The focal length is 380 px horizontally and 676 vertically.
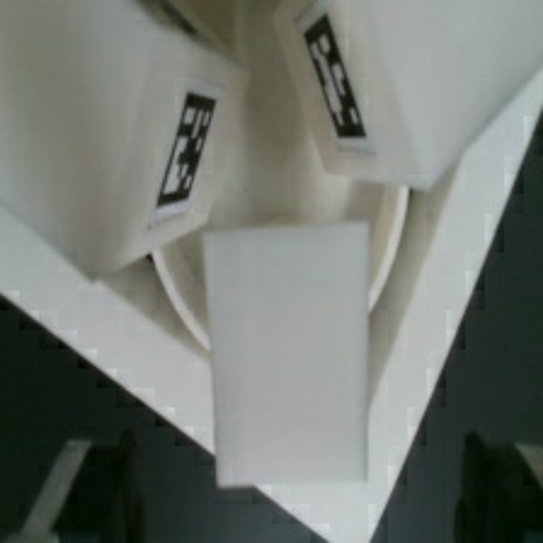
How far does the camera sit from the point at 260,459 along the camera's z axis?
87 millimetres

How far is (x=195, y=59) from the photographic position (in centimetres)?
9.4

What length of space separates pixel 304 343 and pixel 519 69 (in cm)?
5.3

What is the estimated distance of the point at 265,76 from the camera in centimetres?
15.5

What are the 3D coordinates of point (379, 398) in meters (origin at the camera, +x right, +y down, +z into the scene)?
(0.042, 0.030, 0.155)

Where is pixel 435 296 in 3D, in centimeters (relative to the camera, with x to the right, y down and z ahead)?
(6.2, 0.6, 14.8)

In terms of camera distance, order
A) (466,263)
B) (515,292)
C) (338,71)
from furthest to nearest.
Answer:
(515,292) → (466,263) → (338,71)

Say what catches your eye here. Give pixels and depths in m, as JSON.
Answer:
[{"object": "plain flat white rectangular block", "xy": [296, 352], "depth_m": 0.083}, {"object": "thick round white seat disc", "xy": [175, 287], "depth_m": 0.144}]

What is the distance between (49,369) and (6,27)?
0.136 m

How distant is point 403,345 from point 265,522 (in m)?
0.095

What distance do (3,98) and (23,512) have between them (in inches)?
6.74

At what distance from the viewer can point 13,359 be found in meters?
0.184

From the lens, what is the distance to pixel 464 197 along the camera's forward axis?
0.141 m

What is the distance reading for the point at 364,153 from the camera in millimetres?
103

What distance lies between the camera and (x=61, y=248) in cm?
8.2

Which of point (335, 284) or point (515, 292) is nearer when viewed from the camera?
point (335, 284)

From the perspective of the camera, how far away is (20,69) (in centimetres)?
7.5

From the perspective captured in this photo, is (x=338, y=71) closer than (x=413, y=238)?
Yes
